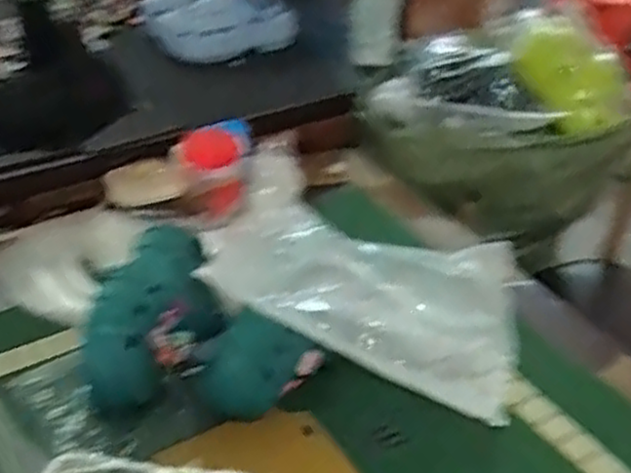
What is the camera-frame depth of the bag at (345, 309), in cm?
95.7
